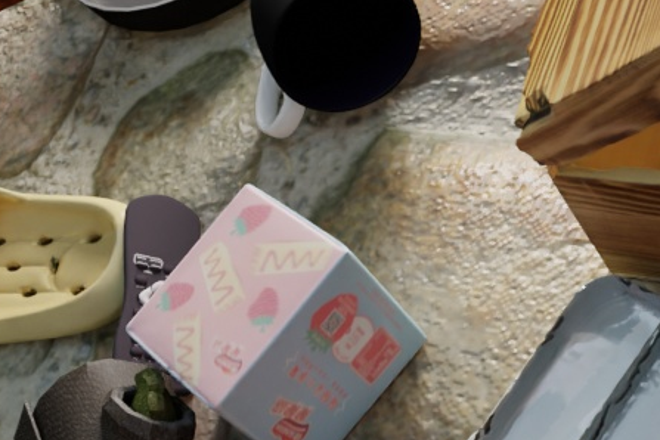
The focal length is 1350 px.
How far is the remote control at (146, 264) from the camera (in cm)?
74.4
